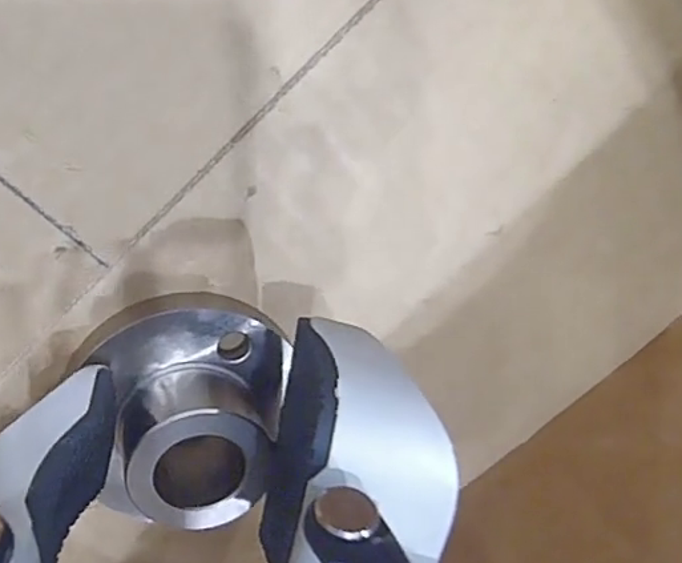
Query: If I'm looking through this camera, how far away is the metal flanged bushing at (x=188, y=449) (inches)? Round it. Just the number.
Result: 5
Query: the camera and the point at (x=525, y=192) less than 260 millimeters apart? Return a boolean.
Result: True
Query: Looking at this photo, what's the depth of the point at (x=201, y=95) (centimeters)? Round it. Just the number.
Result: 11
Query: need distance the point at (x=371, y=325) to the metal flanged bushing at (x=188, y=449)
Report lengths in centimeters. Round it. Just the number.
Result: 5
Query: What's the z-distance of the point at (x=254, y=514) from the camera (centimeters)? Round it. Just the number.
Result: 15
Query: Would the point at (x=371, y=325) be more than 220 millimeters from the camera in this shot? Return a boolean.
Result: False
